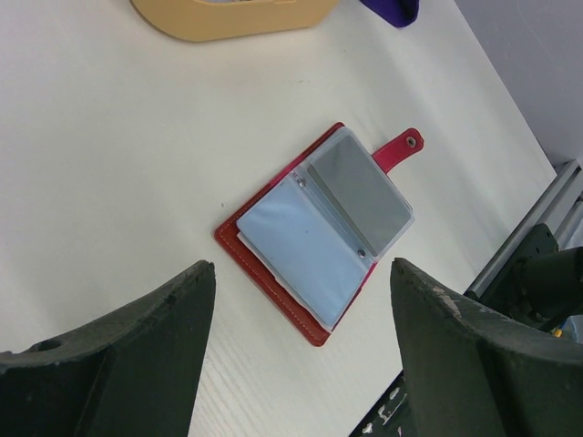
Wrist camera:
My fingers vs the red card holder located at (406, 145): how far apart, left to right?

Right 8.8 cm

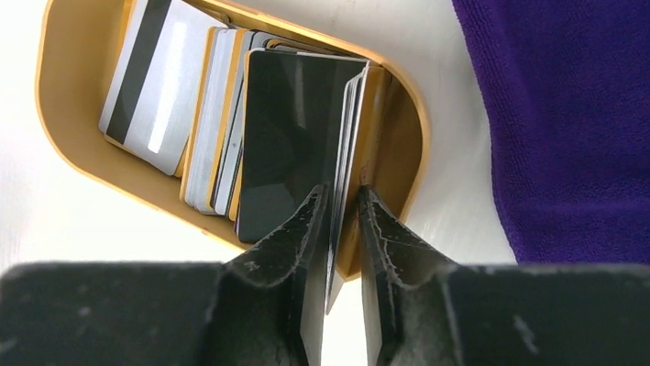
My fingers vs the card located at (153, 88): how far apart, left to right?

Left 9.6 cm

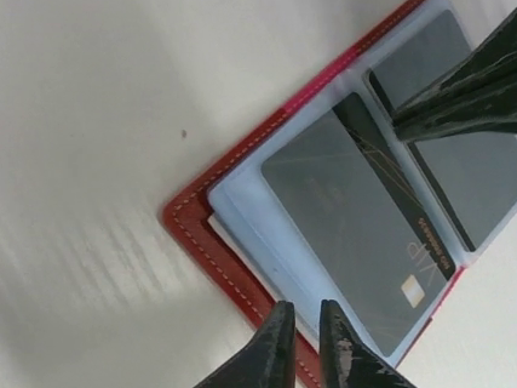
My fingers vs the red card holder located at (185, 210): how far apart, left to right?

Left 3.8 cm

